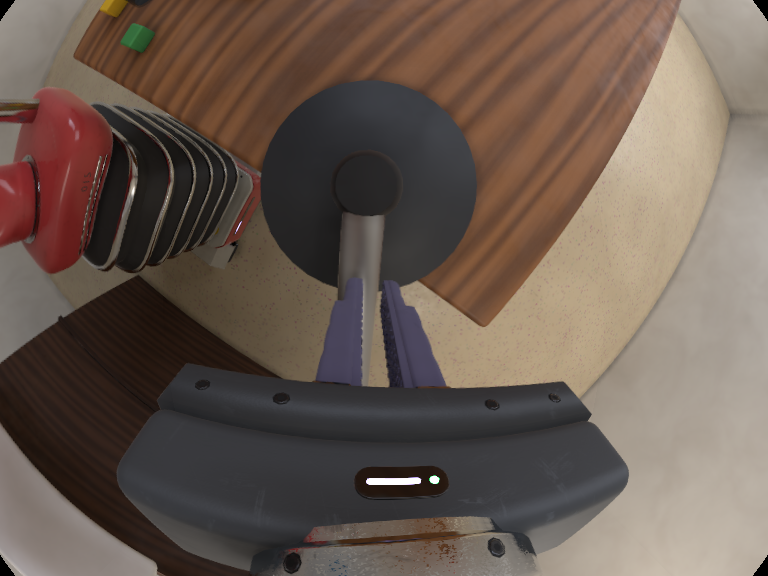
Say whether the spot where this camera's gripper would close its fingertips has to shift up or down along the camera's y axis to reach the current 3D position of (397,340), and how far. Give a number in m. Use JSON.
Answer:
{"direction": "down", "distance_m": 0.019}

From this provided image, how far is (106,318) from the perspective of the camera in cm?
78.0

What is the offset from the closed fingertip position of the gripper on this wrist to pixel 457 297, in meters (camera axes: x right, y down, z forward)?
(0.099, 0.007, 0.128)

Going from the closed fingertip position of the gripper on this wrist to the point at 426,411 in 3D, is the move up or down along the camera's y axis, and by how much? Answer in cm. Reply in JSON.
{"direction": "down", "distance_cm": 2.8}

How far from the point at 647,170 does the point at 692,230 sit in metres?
0.799

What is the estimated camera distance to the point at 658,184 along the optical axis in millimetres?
1025

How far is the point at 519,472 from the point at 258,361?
144.5 centimetres

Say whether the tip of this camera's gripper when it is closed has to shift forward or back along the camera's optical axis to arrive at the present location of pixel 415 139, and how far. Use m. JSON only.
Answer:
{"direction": "forward", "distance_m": 0.039}

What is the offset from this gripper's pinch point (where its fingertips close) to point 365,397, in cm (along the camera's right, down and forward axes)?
(0.4, 2.5, -13.6)

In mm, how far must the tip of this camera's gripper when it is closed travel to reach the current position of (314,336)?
1108

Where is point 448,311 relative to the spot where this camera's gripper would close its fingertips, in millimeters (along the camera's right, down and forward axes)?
(297, 100, 1025)

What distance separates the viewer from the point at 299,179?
0.257m

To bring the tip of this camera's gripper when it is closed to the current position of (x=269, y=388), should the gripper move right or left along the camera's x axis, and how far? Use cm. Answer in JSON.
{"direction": "left", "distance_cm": 2.2}

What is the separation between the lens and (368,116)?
239 mm

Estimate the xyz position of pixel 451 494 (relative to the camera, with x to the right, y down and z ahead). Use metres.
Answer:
(0.013, 0.041, 0.044)

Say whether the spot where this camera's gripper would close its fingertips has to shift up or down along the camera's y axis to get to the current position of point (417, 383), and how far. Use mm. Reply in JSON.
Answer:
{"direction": "down", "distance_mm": 29}

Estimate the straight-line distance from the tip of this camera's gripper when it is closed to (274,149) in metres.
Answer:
0.190

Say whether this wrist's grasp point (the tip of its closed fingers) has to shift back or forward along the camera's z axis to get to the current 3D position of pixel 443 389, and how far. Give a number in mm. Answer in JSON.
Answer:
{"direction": "back", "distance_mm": 130}

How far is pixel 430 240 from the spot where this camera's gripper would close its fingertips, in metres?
0.115

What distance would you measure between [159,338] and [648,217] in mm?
2620
